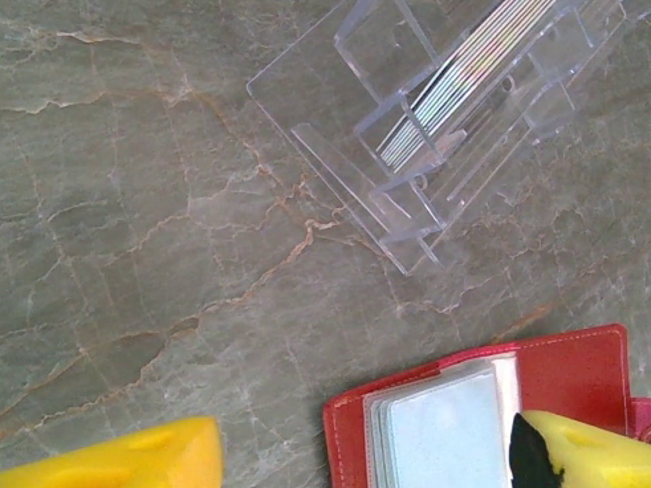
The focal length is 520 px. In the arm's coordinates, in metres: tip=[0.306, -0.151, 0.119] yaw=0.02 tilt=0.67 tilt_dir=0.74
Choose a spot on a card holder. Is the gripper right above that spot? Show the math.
Card holder: at (577, 379)
Going straight down, the gripper lands at: (215, 338)
Offset right in the picture ≈ 0.170 m
Offset up in the picture ≈ -0.037 m
Picture right, in the arm's axes = (cos(yaw), sin(yaw)) = (cos(0.02), sin(0.02)) = (1.000, 0.020)
Picture up, in the arm's axes = (-sin(yaw), cos(yaw)) = (-0.020, 1.000)
Move = offset right · picture right + offset up · picture up = 0.170 · (1.000, 0.020) + (-0.037) · (-0.020, 1.000) = (0.171, -0.034) m
Target = tip + move = (0.306, -0.151) + (0.171, -0.034) = (0.477, -0.185) m
Distance to move = √(0.171² + (-0.034)²) = 0.174 m
Lined up (within 0.02 m)? 0.174 ≥ 0.02, so no
